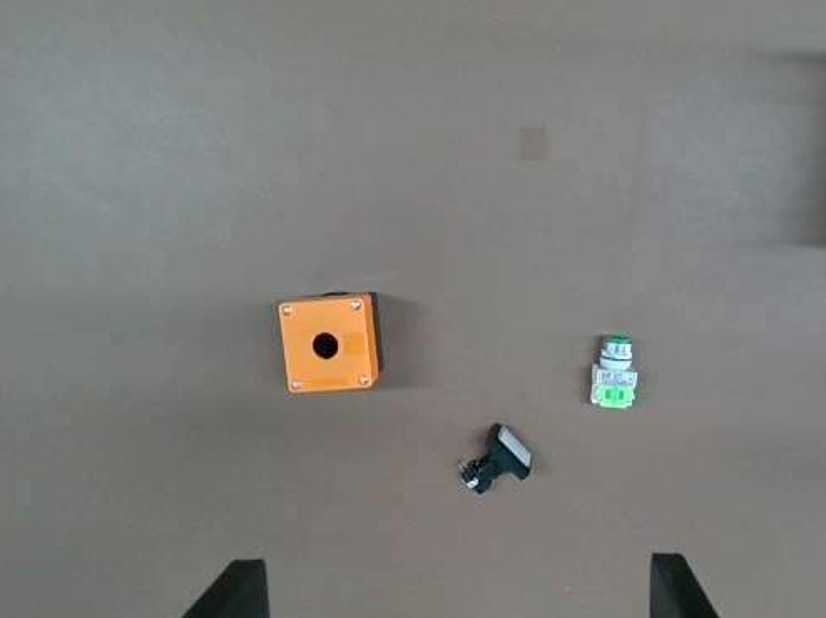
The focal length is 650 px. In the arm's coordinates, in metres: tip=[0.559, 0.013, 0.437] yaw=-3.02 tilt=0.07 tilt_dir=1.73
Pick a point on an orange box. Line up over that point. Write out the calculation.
Orange box: pixel (333, 353)
Spot straight below the gripper: (491, 317)
Error right in the image ≈ -0.132 m
Error up in the image ≈ -0.020 m
Image right, in the arm's axes = (cos(yaw), sin(yaw)) = (cos(-3.02), sin(-3.02)) = (-0.993, -0.121)
Image up, in the arm's axes = (-sin(yaw), cos(yaw)) = (0.121, -0.993)
Move = error right × image right + error up × image up = -0.132 × (-0.993, -0.121) + (-0.020) × (0.121, -0.993) = (0.129, 0.036) m
New position = tip + move = (0.559, 0.013) + (0.129, 0.036) = (0.688, 0.049) m
Distance to move = √(0.129² + 0.036²) = 0.134 m
Lined up to begin with (within 0.02 m)? 0.134 ≥ 0.02, so no
